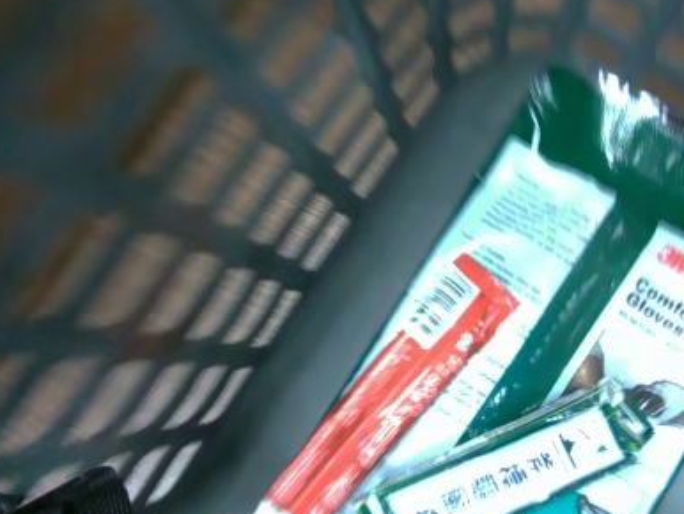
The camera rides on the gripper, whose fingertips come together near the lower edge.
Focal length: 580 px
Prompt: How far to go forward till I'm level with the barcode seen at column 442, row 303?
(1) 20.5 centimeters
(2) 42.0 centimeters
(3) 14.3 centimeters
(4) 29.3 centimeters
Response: (3) 14.3 centimeters

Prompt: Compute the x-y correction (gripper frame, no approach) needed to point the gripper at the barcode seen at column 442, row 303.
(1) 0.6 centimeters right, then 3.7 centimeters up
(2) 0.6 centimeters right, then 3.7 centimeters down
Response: (2) 0.6 centimeters right, then 3.7 centimeters down

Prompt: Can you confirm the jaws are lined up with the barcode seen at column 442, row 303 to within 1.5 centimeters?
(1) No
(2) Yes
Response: (1) No

